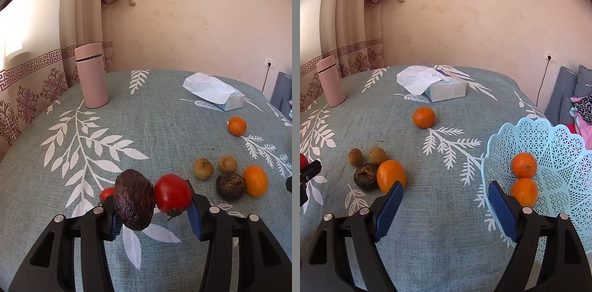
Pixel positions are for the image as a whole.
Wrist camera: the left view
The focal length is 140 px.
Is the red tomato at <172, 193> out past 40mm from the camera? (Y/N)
Y
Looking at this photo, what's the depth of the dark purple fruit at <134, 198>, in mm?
The camera is separated from the dark purple fruit at <134, 198> by 76mm.
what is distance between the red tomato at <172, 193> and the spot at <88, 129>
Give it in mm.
The red tomato at <172, 193> and the spot at <88, 129> sit about 222mm from each other.
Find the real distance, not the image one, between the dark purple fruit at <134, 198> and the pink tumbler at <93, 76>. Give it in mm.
The dark purple fruit at <134, 198> and the pink tumbler at <93, 76> are 296mm apart.
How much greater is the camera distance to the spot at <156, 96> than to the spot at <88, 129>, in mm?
The spot at <156, 96> is farther from the camera than the spot at <88, 129> by 90mm.
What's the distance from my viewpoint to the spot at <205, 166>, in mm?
The spot at <205, 166> sits 160mm from the camera.
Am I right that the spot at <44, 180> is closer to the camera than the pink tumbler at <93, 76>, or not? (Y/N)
Y
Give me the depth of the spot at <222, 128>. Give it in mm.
The estimated depth of the spot at <222, 128> from the camera is 248mm.
